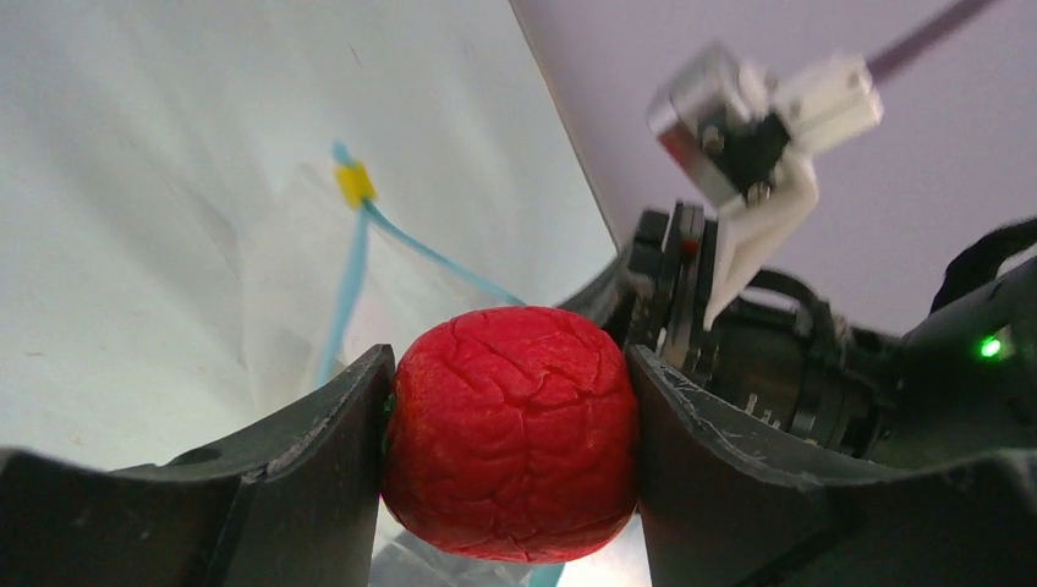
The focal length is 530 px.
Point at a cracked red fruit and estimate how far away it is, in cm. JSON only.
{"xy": [509, 482], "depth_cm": 10.8}
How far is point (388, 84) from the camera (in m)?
0.51
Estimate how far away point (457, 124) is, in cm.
55.4
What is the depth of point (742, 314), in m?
0.19
